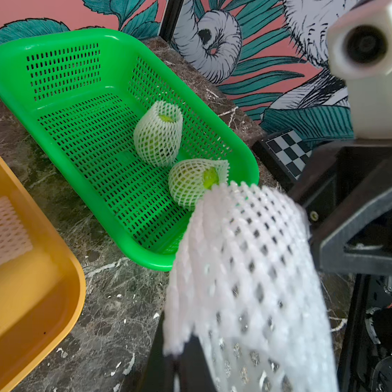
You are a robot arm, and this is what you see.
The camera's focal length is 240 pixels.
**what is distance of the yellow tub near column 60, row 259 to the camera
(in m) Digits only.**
0.265

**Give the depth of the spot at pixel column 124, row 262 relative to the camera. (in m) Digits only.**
0.332

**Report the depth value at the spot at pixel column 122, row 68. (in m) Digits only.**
0.450

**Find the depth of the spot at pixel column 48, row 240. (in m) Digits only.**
0.258

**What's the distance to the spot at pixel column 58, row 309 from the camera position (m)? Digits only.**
0.272

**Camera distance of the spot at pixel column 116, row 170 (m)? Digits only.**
0.388

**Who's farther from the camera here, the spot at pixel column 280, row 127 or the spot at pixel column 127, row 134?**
spot at pixel column 280, row 127

